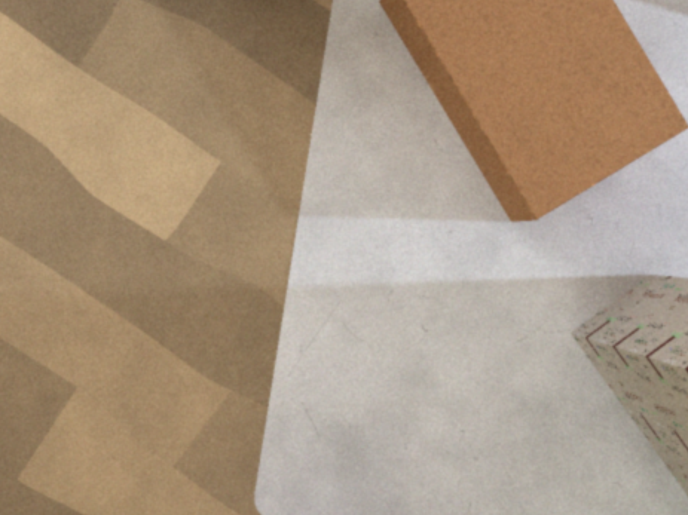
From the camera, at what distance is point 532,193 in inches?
26.82

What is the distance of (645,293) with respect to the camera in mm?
722

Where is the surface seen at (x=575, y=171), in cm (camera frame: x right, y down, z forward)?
(12.1, -4.5, 68.3)

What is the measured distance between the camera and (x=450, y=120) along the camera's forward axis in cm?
74.6

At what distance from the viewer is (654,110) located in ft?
2.246

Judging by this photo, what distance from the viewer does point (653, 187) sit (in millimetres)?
756

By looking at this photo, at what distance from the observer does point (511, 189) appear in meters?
0.695

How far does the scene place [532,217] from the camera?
0.686 meters

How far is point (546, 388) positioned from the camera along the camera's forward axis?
754mm

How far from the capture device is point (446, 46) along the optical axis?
0.677 m
